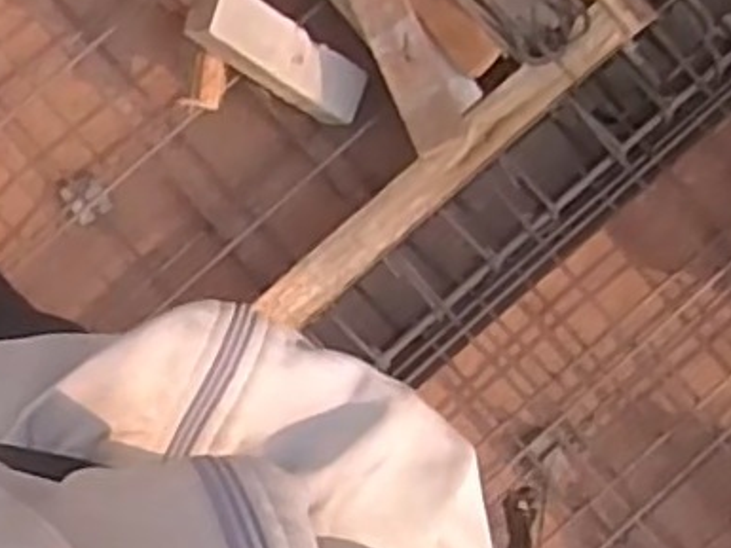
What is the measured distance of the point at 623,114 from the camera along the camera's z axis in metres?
1.524

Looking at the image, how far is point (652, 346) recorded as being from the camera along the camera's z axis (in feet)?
4.944

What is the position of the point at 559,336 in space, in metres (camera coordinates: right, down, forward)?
(0.263, 0.089, 1.512)

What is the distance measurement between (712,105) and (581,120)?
17.2 cm

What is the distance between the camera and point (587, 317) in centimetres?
151.7

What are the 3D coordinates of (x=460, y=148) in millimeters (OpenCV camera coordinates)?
(116, -155, 1388)

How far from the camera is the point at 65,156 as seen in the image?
144.2 centimetres

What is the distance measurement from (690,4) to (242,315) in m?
1.254

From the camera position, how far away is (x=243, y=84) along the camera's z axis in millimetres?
1424

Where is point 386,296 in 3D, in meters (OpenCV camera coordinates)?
(0.029, 0.037, 1.650)

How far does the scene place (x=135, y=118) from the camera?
1458 millimetres

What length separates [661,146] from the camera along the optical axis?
4.960 ft

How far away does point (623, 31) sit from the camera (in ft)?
4.697

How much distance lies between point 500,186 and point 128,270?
507mm

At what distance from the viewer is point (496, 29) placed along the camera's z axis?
4.482 ft
